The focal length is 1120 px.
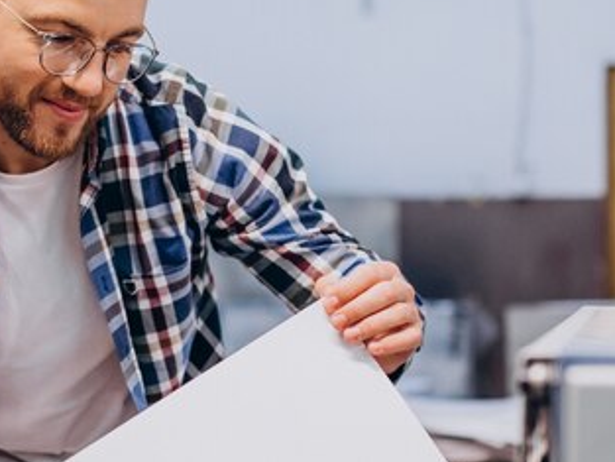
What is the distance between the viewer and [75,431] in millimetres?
1226

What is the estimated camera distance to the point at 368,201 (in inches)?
186

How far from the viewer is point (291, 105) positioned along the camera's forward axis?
4.78 meters

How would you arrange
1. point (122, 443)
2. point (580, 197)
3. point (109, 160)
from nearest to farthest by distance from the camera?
1. point (122, 443)
2. point (109, 160)
3. point (580, 197)

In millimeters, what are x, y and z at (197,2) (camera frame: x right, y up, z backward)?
(-471, 973, -4803)

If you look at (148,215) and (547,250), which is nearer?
(148,215)

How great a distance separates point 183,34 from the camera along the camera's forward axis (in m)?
4.81

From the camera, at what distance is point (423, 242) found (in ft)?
15.5

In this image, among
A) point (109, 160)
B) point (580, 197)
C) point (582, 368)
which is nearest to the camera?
point (582, 368)

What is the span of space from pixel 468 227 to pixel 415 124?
485 mm

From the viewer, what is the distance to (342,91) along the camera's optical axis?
477 centimetres

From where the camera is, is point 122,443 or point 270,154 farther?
point 270,154

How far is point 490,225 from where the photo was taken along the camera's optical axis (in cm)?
474

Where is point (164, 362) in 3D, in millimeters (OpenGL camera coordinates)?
(-154, -141, -1198)

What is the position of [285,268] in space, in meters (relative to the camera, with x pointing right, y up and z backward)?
(-0.02, -0.04, -1.16)

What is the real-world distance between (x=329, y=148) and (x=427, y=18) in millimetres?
683

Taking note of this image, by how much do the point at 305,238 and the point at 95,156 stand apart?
238mm

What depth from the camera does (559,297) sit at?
4.75 metres

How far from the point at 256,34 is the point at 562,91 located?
132cm

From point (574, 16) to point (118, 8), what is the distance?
3970 millimetres

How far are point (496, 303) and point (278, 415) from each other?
414 centimetres

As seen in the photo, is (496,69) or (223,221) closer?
(223,221)

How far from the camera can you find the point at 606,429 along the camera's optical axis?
437mm
